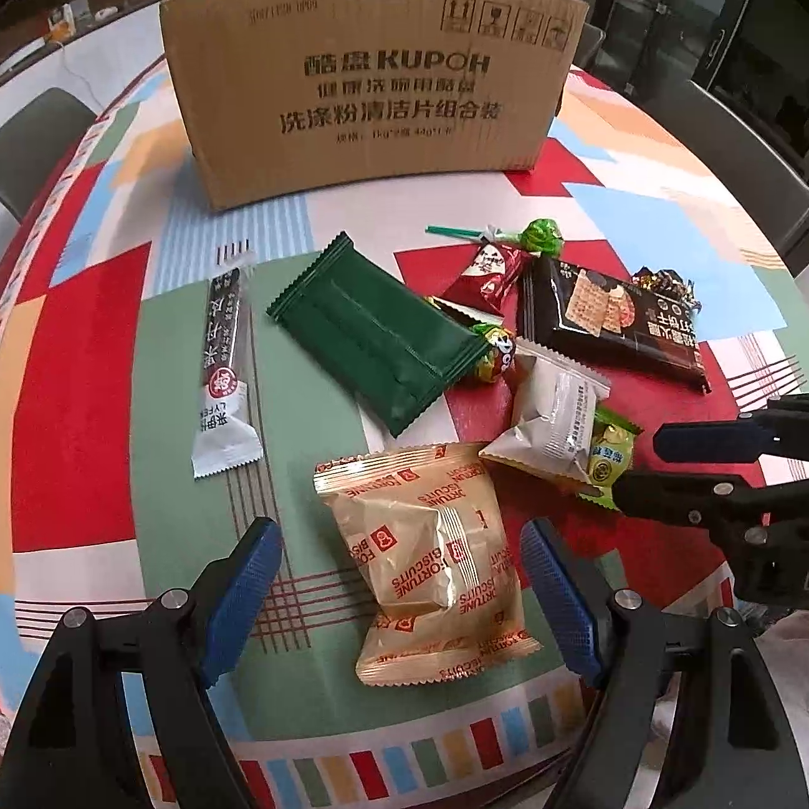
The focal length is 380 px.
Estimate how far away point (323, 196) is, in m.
0.210
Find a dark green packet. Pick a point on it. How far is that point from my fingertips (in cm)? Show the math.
Where the fingertips would meet: at (399, 522), depth ≈ 13.1 cm
Dark green packet: at (374, 330), depth ≈ 15.6 cm
Ahead = object depth - fingertip depth = 15.6 - 13.1 = 2.5 cm
Right of the fingertips ≈ -1.0 cm
Down from the fingertips ≈ -7.3 cm
Total distance = √(ahead² + right² + down²) = √(2.5² + (-1.0)² + (-7.3)²) = 7.8 cm
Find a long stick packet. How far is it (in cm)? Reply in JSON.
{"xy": [225, 361], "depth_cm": 14.9}
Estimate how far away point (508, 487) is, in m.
0.152
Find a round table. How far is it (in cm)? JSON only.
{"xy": [81, 398], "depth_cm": 15.3}
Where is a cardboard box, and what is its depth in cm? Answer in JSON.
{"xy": [368, 93], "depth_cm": 15.1}
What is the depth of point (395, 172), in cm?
21.3
